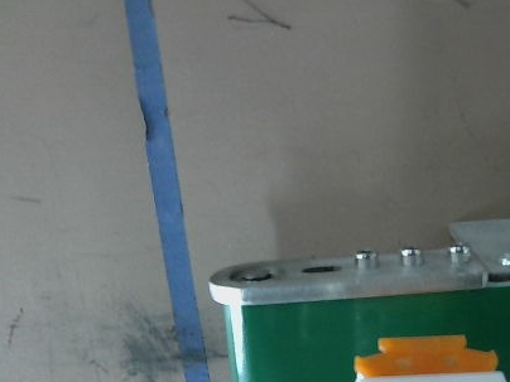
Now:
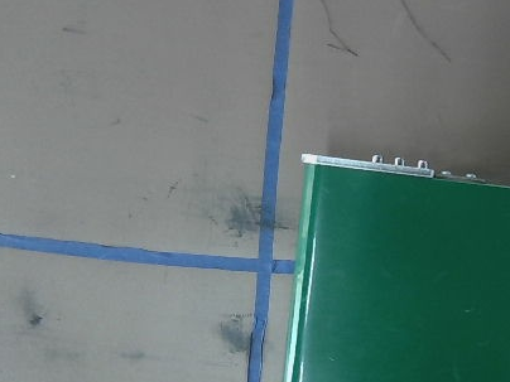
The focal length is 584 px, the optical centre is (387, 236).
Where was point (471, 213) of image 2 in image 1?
out of view
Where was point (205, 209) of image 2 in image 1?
[80, 352]
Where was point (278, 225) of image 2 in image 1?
[212, 353]
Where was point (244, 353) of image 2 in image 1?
out of view
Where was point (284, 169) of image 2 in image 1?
[201, 260]
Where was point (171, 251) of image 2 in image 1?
out of view
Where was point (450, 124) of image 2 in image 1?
[483, 126]
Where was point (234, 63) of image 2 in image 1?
[60, 85]
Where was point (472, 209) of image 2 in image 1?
out of view
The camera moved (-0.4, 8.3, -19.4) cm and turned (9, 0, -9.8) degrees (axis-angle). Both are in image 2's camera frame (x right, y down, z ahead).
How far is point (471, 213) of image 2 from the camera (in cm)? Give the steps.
In image 1: out of view, so can't triangulate
Depth ≈ 36.7 cm
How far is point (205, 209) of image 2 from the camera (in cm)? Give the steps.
In image 1: (80, 352)
Lens distortion: small
With the camera's turn undone = (80, 352) rotated by (-9, 0, 9.8) degrees = (45, 393)
Shift in y = 393 - 209 = 184 px
Pixels from centre = 393 - 236 = 157 px
Depth = (focal length × move down - pixels from centre × move ahead) / shift = (584 × 8.3 - 157 × (-19.4)) / 184 = (4847.2 - (-3045.8)) / 184 = 7893 / 184 = 42.9 cm
